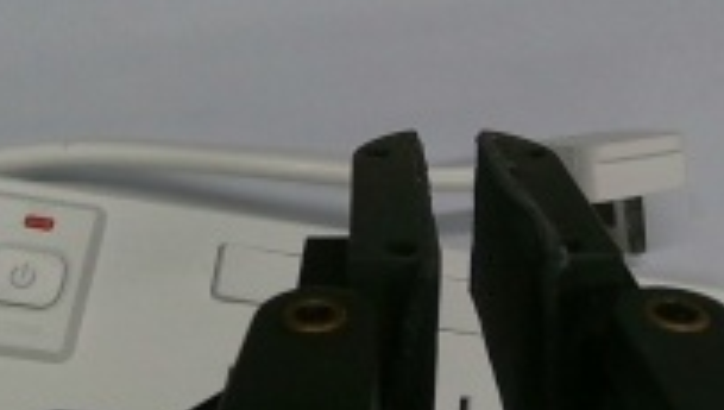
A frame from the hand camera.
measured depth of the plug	0.208 meters
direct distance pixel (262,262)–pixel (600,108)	0.129 meters
